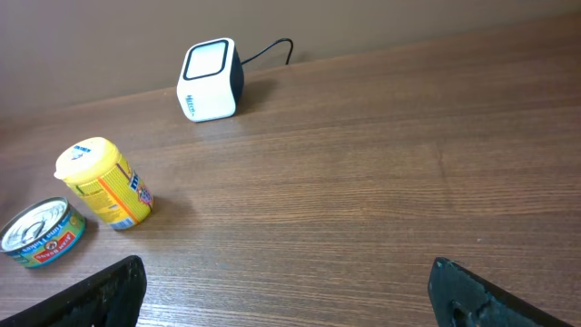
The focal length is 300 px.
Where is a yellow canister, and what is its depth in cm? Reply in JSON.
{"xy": [95, 172], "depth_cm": 27.6}
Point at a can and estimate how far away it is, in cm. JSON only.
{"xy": [41, 232], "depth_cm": 30.4}
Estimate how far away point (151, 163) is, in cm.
42.1
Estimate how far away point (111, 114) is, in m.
0.60
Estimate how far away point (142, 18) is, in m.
0.57
